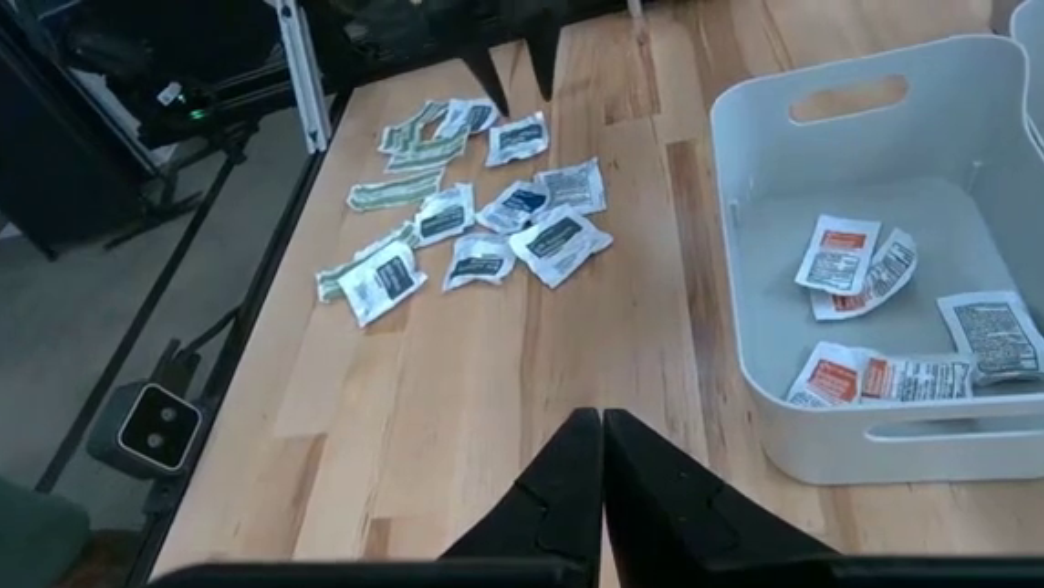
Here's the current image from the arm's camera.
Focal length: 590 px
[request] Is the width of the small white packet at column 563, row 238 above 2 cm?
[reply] yes
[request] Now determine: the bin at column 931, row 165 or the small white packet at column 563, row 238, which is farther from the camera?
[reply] the small white packet
